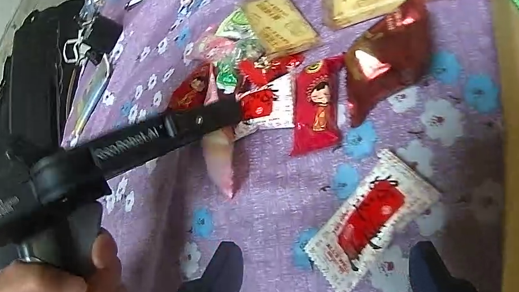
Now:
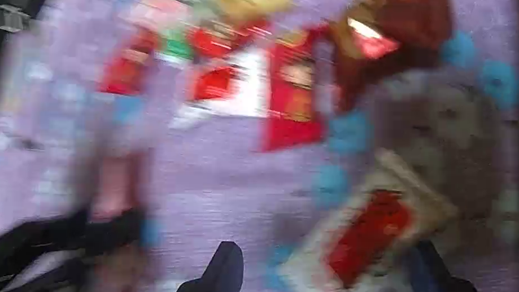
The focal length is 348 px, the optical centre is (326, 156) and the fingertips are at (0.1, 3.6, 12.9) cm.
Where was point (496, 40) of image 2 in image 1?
[480, 57]
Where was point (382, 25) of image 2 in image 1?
[377, 53]
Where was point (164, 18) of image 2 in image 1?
[219, 54]
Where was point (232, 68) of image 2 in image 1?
[269, 91]
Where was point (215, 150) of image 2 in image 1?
[257, 157]
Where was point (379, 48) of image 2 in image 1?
[374, 71]
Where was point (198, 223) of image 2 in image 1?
[244, 216]
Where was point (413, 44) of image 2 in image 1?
[398, 66]
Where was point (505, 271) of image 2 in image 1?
[487, 249]
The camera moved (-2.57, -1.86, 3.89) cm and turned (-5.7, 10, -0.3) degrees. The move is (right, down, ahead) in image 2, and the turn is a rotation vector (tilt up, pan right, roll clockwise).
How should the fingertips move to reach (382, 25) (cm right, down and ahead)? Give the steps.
Match in image 1: (377, 53)
Lens distortion: small
With the camera's turn undone = (377, 53) rotated by (5.7, -10, 0.3) degrees = (317, 15)
Shift in x = 317 - 382 = -65 px
Pixels from centre = 317 - 326 = -9 px
Depth = (focal length * move right - pixels from centre * move ahead) / shift = (348 * (-2.57) - (-9) * 3.89) / (-65) = (-894.36 - (-35.01)) / (-65) = -859.35 / (-65) = 13.2 cm
Right of the camera ~ 2.3 cm
Down from the camera ~ -5.3 cm
From the fingertips = (right, down, depth) - fingertips = (2.3, -5.3, 13.2) - (0.1, 3.6, 12.9) = (2.2, -8.9, 0.3) cm
Between the fingers? no
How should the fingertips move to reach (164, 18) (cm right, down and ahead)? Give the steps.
Match in image 1: (219, 54)
Lens distortion: too large to triangulate
Depth ~ 18.8 cm
Right of the camera ~ -10.2 cm
Down from the camera ~ -8.6 cm
From the fingertips = (right, down, depth) - fingertips = (-10.2, -8.6, 18.8) - (0.1, 3.6, 12.9) = (-10.3, -12.2, 5.9) cm
Between the fingers? no
